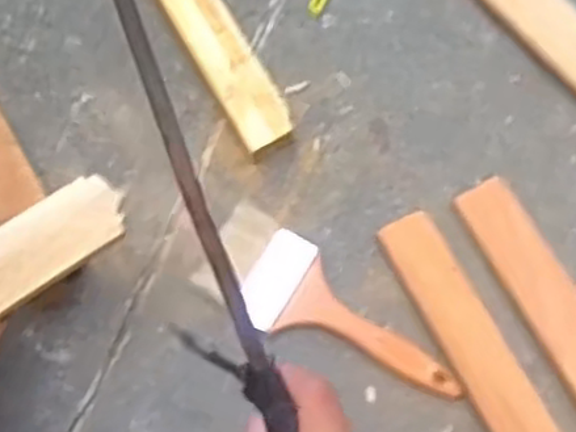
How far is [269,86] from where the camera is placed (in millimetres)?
655

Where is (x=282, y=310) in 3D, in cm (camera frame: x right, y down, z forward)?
(-0.4, 6.4, 61.3)

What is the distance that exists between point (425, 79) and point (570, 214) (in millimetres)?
144

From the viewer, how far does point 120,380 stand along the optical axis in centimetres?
60.8

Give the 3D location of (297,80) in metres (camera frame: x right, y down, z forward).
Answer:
(0.007, -0.102, 0.682)

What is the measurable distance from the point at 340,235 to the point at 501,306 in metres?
0.12

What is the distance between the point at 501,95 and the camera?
68.1 centimetres

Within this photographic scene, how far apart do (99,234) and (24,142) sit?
0.542 feet

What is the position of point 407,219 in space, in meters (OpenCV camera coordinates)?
(0.083, 0.003, 0.637)

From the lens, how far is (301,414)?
38.6cm

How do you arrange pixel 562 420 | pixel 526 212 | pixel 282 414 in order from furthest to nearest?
pixel 526 212, pixel 562 420, pixel 282 414

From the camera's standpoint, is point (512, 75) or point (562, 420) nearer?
point (562, 420)

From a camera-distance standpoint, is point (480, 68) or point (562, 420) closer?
point (562, 420)

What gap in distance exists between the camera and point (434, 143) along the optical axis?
2.183ft

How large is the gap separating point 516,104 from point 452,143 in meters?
0.06

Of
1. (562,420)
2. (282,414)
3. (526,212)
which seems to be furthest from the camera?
(526,212)

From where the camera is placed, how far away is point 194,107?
67.5 cm

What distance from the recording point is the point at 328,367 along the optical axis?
61.0cm

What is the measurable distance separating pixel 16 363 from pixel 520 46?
43.7 cm

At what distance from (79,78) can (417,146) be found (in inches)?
10.20

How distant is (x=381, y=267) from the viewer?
62.6 cm

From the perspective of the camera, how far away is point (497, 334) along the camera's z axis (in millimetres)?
604

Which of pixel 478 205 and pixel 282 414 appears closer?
pixel 282 414
